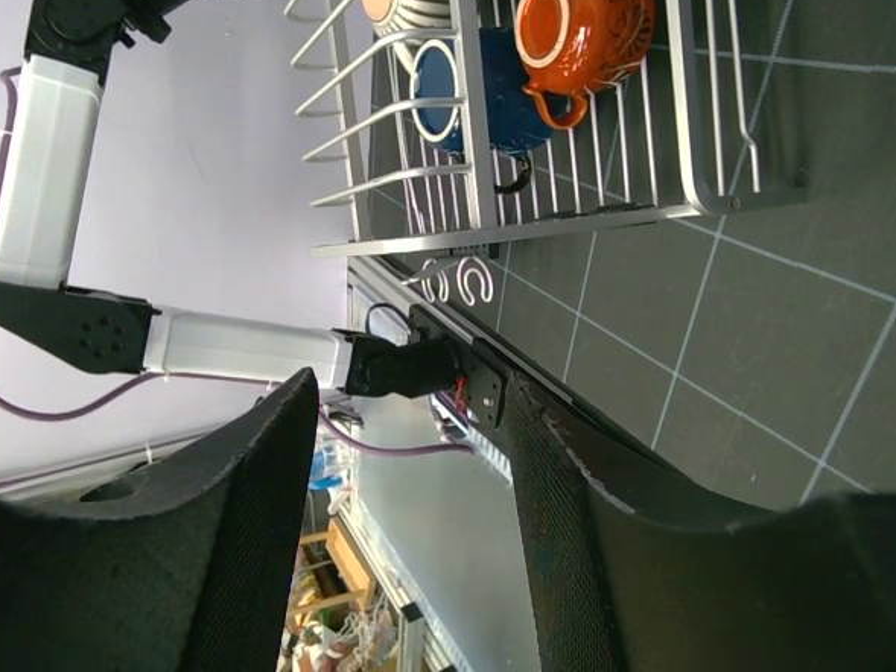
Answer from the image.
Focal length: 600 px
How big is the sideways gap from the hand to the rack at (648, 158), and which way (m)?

right 0.163 m

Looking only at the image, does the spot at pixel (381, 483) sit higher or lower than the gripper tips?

lower

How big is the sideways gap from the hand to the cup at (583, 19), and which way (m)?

right 0.094 m

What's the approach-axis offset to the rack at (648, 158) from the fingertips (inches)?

10.7 in

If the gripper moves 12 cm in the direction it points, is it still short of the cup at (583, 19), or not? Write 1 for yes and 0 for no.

1

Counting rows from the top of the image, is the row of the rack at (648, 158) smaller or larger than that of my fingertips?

smaller

